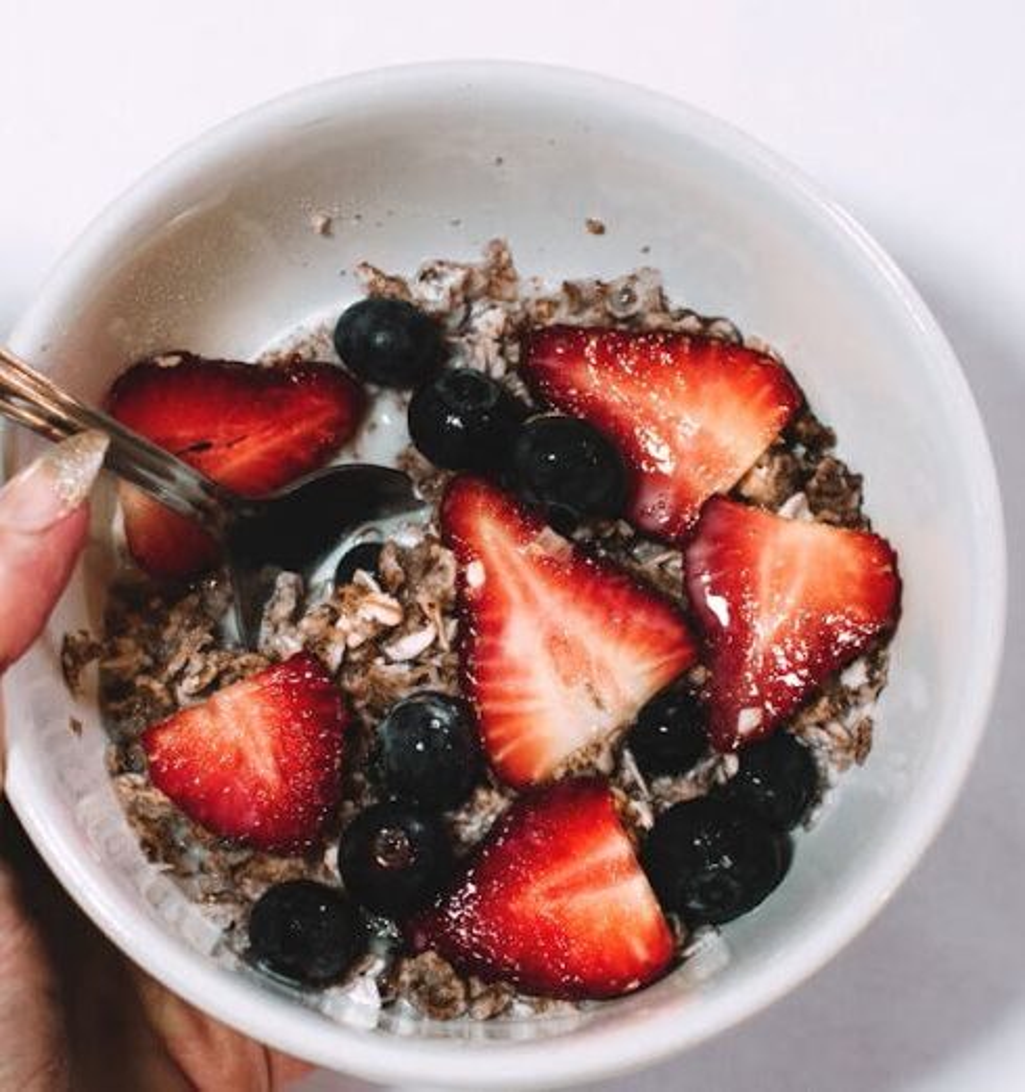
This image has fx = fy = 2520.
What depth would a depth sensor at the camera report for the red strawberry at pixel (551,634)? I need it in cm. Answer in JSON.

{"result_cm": 33.2}

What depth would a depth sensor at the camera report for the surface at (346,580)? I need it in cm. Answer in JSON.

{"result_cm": 34.8}

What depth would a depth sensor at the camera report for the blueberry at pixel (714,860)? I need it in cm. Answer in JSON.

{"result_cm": 31.9}

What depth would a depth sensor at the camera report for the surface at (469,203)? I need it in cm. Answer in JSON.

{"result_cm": 35.9}

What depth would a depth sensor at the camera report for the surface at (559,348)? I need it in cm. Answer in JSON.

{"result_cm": 34.7}

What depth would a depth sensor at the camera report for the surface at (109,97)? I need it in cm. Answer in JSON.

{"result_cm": 37.3}

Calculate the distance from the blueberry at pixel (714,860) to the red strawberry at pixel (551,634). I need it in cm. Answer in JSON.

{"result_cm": 3.7}

